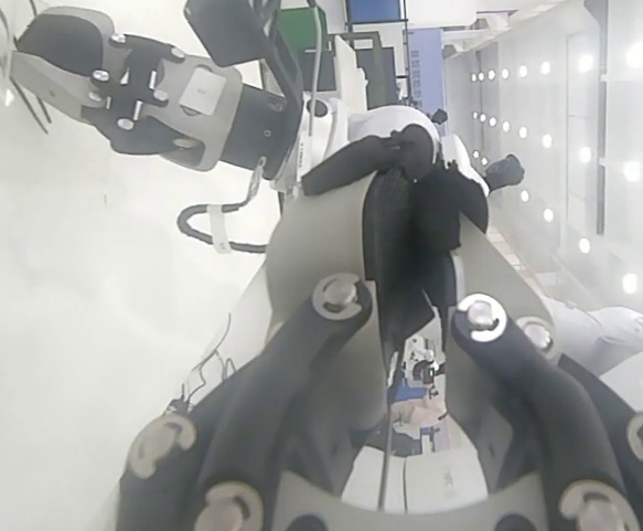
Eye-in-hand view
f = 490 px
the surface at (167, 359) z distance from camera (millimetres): 537
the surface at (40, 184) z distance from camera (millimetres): 375
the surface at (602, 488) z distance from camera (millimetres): 63
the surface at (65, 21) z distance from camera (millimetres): 306
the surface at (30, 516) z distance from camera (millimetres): 371
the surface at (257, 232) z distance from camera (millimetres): 804
